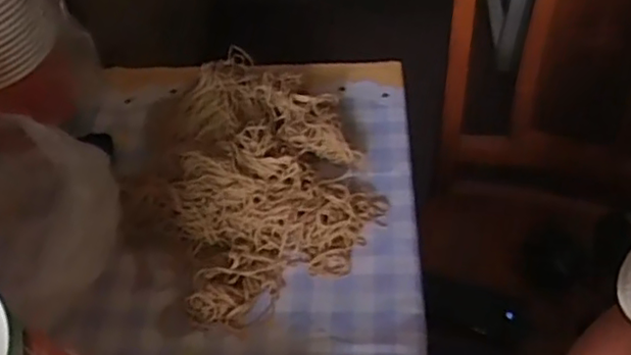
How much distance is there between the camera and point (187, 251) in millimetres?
695

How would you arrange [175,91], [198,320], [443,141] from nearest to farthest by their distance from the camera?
1. [198,320]
2. [175,91]
3. [443,141]

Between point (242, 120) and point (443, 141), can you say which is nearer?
point (242, 120)

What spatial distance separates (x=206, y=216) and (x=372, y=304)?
7.53 inches

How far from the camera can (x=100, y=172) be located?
0.645 metres

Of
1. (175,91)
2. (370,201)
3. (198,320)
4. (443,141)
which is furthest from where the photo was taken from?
(443,141)

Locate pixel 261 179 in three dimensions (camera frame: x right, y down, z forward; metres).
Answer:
(-0.058, 0.002, 0.708)

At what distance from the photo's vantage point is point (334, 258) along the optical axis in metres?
0.689

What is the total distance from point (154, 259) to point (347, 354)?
9.18 inches

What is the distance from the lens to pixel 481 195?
121.2cm

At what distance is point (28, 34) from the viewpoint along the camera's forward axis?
2.170 feet

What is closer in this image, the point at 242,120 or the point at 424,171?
the point at 242,120

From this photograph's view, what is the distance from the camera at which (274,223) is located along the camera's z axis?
2.269 feet

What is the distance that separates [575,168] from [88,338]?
91.9 centimetres

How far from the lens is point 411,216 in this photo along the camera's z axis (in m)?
0.724

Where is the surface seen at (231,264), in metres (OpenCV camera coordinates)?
(-0.085, 0.088, 0.661)

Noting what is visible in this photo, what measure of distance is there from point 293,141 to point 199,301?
0.730 ft

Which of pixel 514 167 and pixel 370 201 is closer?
pixel 370 201

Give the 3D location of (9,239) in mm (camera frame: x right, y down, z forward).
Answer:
(-368, 74, 788)

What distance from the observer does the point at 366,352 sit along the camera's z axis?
0.622 meters

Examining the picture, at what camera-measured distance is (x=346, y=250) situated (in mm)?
693

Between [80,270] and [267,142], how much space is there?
23.8 centimetres

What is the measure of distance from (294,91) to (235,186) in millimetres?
170
